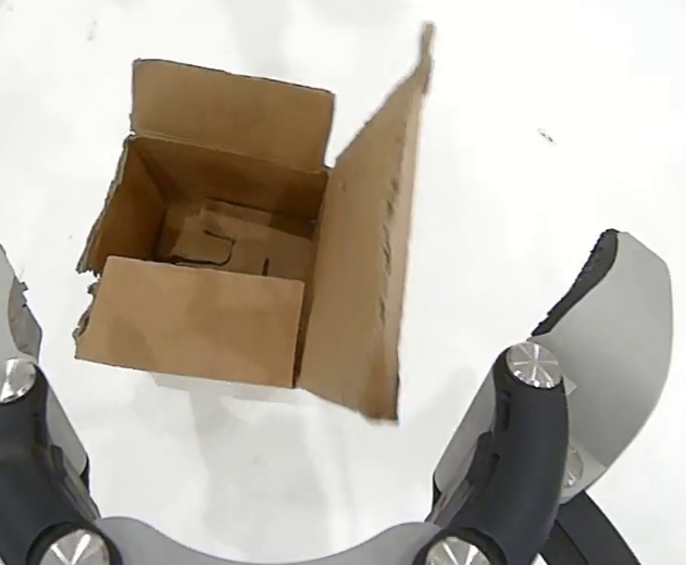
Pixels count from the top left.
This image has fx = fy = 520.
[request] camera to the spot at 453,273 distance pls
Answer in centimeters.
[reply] 27.3cm
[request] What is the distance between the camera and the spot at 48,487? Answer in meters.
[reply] 0.069m
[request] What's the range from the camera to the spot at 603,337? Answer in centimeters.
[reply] 8.3cm
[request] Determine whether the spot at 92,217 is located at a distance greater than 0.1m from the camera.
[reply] yep
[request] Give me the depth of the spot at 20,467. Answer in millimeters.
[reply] 71mm
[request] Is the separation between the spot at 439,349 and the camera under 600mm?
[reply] yep
